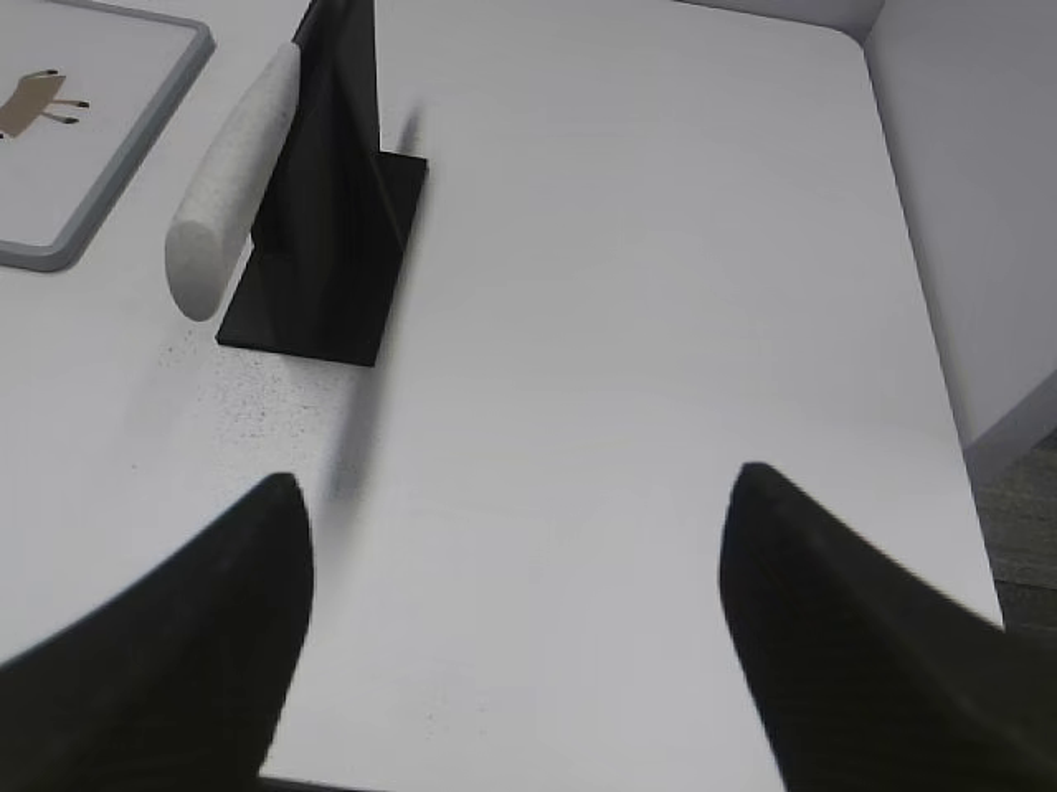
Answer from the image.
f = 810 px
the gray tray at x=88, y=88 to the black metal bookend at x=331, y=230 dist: 9 in.
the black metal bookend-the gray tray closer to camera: The black metal bookend.
